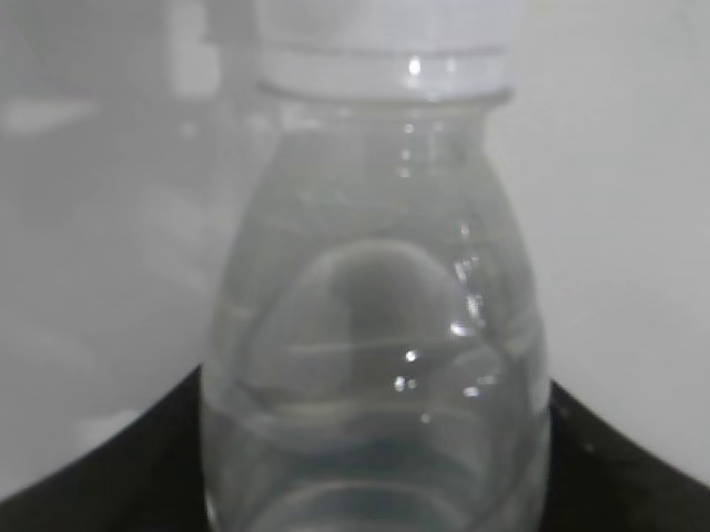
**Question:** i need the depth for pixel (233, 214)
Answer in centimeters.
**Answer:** 11.2 centimeters

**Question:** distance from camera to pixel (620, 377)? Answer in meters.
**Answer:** 0.129 meters

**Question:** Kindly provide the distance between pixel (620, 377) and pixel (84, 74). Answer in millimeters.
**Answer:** 131 millimeters

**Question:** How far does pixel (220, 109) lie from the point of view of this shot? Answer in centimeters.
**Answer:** 10.3 centimeters

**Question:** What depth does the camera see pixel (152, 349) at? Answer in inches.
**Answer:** 5.0 inches

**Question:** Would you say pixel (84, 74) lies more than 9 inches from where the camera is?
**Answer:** nope

